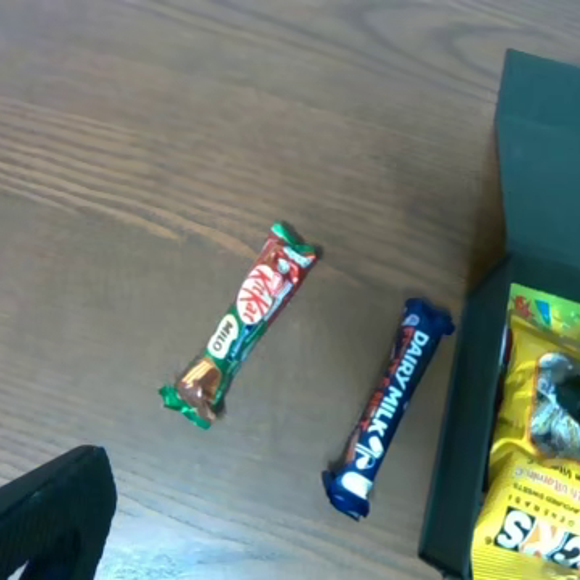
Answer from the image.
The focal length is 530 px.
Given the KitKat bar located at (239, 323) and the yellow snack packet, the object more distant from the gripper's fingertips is the KitKat bar.
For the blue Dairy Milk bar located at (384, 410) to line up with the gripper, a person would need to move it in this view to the left.
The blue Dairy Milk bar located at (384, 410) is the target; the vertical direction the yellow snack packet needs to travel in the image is up.
